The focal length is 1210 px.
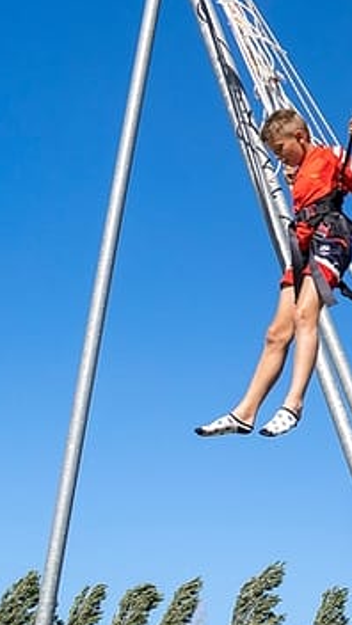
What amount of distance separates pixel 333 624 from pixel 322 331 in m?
29.0

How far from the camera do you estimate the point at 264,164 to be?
5679 millimetres

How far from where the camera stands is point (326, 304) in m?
4.83

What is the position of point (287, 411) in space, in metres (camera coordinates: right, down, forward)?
(0.42, 0.37, 4.53)

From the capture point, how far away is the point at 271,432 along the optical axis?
4.44 metres

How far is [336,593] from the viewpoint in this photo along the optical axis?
3294 centimetres

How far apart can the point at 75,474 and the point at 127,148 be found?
1.52 meters

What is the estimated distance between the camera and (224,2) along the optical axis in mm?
6094

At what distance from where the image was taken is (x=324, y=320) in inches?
197

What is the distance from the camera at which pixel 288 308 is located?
196 inches

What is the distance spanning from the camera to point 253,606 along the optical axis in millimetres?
33152

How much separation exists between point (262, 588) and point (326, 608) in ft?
5.95

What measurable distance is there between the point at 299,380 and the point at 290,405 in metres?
0.11

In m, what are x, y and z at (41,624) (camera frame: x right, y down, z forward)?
(-0.50, 1.17, 4.60)

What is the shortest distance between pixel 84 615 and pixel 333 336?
29.8m

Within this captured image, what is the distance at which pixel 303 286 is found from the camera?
4.89 m

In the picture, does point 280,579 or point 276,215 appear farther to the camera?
point 280,579

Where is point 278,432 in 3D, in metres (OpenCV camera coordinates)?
(0.37, 0.44, 4.43)

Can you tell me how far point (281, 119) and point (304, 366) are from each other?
3.99ft

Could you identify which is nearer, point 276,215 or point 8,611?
point 276,215
